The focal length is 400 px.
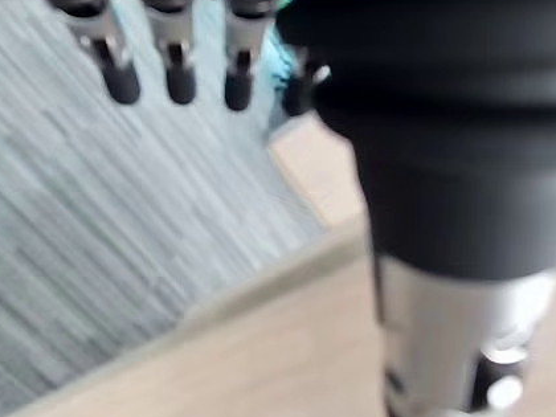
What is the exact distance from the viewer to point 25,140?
96.0 centimetres

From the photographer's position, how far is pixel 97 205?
1.074m

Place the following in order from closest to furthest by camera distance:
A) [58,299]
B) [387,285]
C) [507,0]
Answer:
[507,0]
[387,285]
[58,299]

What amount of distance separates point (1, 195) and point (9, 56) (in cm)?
50.0

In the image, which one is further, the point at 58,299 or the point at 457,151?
the point at 58,299

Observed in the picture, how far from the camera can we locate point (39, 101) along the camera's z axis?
107.5 centimetres

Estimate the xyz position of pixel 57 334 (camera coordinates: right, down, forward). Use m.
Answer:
(-0.447, 0.254, 0.791)

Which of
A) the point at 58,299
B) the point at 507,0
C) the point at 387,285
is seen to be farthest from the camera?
the point at 58,299

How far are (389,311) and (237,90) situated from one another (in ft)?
0.393

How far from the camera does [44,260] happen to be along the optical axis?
0.843m

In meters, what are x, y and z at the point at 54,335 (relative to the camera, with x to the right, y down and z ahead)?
(-0.448, 0.254, 0.784)

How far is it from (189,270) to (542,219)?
130.0 cm

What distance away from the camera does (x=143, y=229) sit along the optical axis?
120.3 centimetres

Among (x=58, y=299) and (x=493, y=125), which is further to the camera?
(x=58, y=299)

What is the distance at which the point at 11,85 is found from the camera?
1.010m

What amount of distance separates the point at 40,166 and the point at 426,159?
3.645ft

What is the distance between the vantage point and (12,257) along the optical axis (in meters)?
0.780

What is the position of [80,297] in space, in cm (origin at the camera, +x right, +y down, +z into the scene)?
(-44.7, 19.8, 87.9)

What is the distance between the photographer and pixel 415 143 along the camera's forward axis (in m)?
0.048

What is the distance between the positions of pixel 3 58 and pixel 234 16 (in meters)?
1.227

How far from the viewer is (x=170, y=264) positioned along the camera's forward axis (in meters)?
1.221

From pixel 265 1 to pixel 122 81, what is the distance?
71 mm
